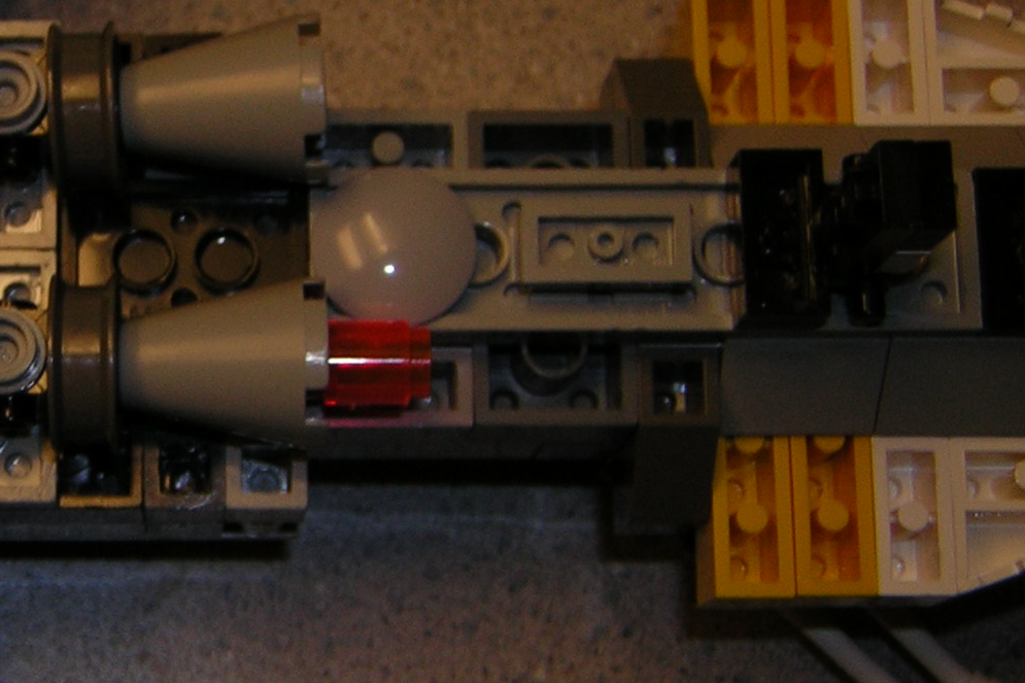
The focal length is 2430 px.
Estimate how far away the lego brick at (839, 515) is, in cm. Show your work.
Endpoints: (831, 435), (837, 596)
True size ≈ 1.6 cm
Size in pixels = √((837 - 831)² + (596 - 435)²) = 161 px
Depth = focal length × true size / size in pixels = 2430 × 1.6 / 161 = 24.1 cm
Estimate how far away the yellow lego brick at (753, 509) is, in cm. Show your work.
Endpoints: (740, 436), (747, 599)
True size ≈ 1.7 cm
Size in pixels = √((747 - 740)² + (599 - 436)²) = 163 px
Depth = focal length × true size / size in pixels = 2430 × 1.7 / 163 = 25.3 cm
